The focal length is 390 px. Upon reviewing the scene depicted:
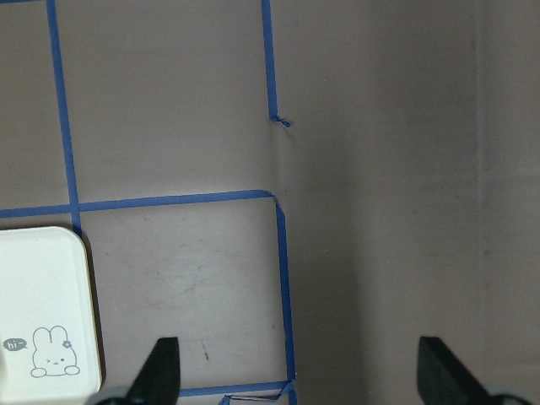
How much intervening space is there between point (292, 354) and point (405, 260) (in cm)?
18.0

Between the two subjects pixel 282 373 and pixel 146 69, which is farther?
pixel 282 373

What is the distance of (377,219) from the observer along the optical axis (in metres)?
0.468

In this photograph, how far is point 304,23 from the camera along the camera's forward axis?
44.4cm

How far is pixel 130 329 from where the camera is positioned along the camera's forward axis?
0.475 meters

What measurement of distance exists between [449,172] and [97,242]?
0.426 metres

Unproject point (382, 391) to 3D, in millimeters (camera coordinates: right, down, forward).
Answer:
(138, 234, 489)

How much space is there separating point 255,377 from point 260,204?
21.5 centimetres

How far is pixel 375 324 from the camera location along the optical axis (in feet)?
1.577

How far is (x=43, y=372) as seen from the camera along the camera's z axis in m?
0.476

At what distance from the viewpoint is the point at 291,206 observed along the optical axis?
0.464m

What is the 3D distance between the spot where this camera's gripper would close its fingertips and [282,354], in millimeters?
346

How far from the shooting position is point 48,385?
478 millimetres

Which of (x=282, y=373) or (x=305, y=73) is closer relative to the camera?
(x=305, y=73)

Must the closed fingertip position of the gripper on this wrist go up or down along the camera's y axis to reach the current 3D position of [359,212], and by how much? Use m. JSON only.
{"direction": "up", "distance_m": 0.048}

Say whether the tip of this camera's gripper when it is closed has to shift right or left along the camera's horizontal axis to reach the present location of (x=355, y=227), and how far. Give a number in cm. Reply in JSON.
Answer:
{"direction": "right", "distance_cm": 8.8}

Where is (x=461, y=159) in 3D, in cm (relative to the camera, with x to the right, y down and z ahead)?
(22.4, -5.3, 46.3)

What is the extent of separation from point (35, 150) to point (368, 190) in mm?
391

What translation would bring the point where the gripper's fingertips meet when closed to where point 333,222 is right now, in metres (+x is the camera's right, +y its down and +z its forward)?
(0.061, -0.036, 0.307)

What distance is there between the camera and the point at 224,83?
44.9cm

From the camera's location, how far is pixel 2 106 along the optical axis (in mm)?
447

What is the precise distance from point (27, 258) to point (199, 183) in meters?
0.223

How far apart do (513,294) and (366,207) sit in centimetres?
21.4

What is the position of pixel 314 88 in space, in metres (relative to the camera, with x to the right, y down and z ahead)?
(0.049, -0.134, 0.451)
